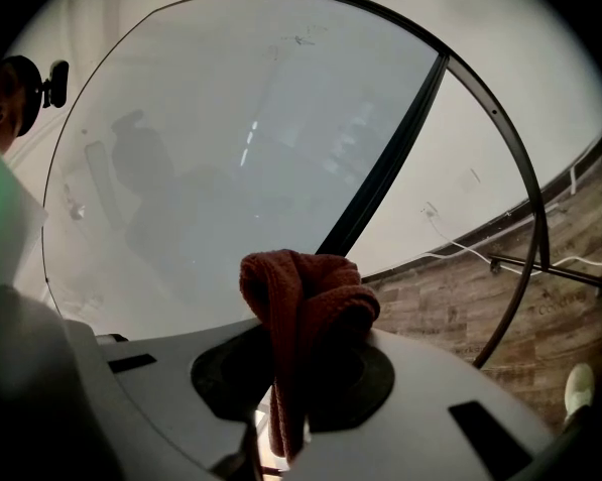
* **pixel 347,126 camera depth:** 10.8 cm.
* **depth at pixel 420,299:** 75.1 cm.
* **pixel 432,193 to pixel 418,266 dist:** 56.0 cm.
* **farther target (pixel 432,193, pixel 341,147):** Pixel 432,193.
* **pixel 361,121 depth from viewpoint:** 10.7 cm.
* **viewer distance to pixel 343,173:** 11.4 cm.
